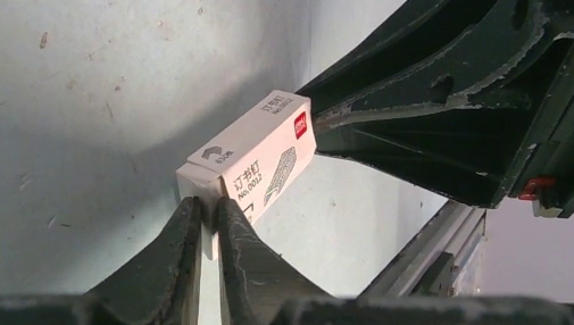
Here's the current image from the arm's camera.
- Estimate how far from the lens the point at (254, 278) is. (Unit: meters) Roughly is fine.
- 0.09 meters
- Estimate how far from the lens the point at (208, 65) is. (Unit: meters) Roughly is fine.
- 0.16 meters
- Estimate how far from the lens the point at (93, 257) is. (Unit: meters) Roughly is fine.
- 0.13 meters
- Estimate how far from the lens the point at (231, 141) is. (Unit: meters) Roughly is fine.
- 0.16 meters
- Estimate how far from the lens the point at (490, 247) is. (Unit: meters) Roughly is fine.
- 0.69 meters
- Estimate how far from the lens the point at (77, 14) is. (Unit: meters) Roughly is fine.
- 0.11 meters
